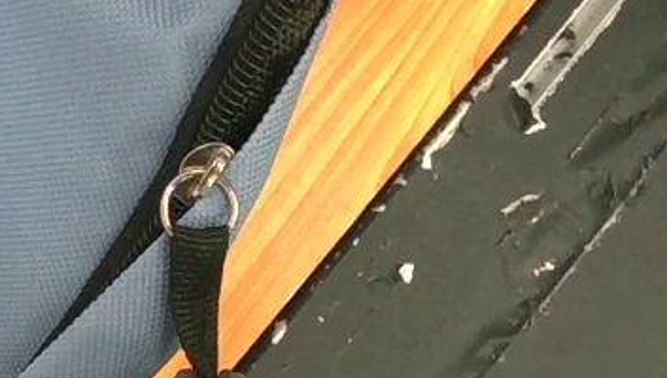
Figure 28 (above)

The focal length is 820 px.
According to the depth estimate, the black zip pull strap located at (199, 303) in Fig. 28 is 16.1cm from the camera.
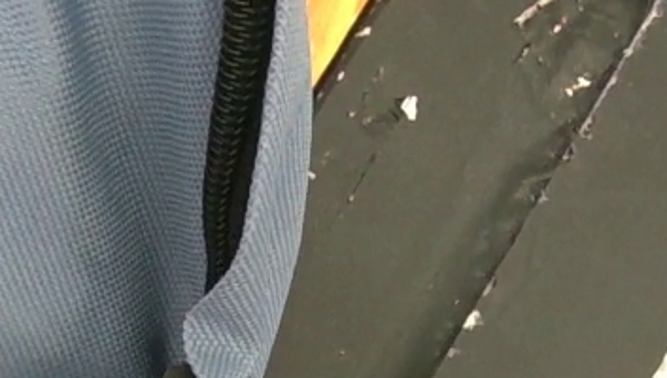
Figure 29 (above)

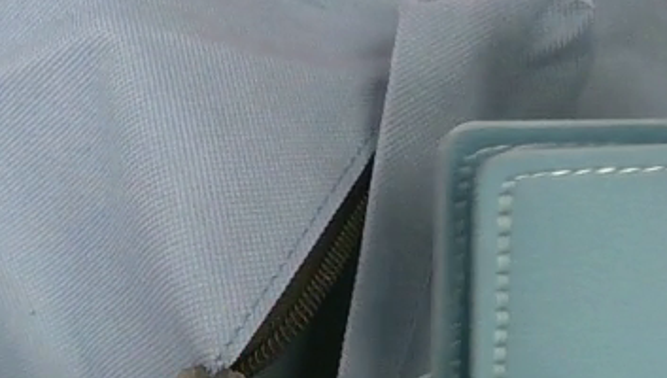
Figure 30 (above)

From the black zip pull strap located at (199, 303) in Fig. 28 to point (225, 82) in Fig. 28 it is 6.2cm.
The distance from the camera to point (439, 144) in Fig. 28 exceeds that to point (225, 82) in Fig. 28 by 5.9cm.
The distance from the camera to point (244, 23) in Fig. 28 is 20.4cm.
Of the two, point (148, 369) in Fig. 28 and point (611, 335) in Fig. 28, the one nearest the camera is point (148, 369) in Fig. 28.
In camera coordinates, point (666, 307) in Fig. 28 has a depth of 28.4cm.
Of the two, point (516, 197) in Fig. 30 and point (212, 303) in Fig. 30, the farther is point (212, 303) in Fig. 30.
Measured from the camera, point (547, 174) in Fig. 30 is 12.0cm away.
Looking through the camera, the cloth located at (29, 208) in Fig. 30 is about 19.3cm away.
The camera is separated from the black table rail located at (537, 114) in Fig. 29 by 22.2cm.
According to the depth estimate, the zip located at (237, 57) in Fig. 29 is 16.2cm from the camera.
